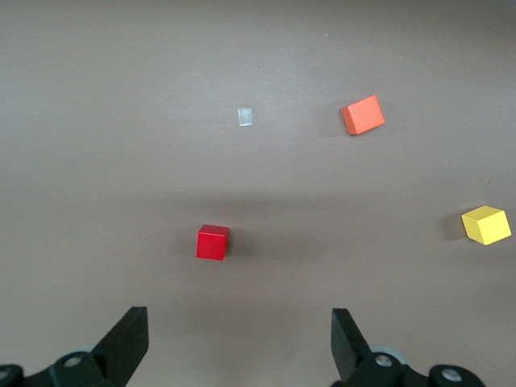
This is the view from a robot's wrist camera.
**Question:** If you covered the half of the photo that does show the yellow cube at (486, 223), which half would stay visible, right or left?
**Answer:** left

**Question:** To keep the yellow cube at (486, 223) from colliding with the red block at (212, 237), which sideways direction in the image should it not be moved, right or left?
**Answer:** left

